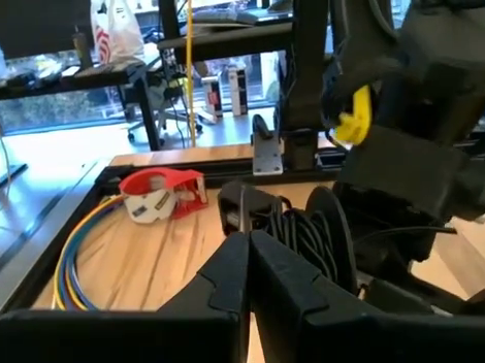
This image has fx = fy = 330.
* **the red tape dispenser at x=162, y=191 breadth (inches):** 3.4
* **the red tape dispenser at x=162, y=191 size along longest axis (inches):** 4.9
